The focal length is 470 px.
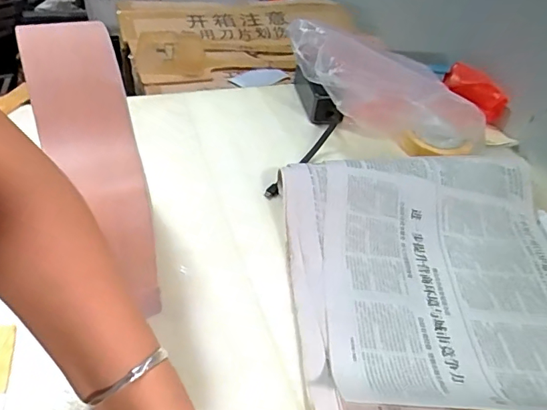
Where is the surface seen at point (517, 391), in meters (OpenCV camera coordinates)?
(0.208, 0.159, 0.397)

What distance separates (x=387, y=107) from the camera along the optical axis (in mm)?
611

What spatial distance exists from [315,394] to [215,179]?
0.974ft

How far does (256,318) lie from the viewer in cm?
44.3

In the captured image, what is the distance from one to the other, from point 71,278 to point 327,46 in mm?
460

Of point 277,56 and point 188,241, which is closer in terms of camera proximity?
point 188,241

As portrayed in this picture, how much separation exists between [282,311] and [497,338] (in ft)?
0.68

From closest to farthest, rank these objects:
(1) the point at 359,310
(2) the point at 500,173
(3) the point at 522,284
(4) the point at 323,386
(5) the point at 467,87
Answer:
(4) the point at 323,386 < (1) the point at 359,310 < (3) the point at 522,284 < (2) the point at 500,173 < (5) the point at 467,87

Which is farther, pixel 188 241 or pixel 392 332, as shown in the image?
pixel 188 241

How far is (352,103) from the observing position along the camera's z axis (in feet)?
2.06

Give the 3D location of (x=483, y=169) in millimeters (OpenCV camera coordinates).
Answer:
(270, -45, 602)

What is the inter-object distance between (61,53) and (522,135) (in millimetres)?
639

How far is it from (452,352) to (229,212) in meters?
0.28

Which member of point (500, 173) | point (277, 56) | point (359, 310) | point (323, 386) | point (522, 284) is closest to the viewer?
point (323, 386)

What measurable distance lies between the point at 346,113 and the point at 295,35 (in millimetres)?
134

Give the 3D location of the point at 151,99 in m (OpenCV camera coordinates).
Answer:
(-0.192, -0.165, 0.734)

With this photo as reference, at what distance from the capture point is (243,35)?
3.277 feet

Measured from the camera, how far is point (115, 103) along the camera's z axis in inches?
14.92

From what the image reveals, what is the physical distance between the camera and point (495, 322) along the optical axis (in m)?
0.47

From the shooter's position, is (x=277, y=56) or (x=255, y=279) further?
(x=277, y=56)

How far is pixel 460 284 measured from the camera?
501mm

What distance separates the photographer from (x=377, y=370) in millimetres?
410

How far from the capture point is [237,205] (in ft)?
1.83
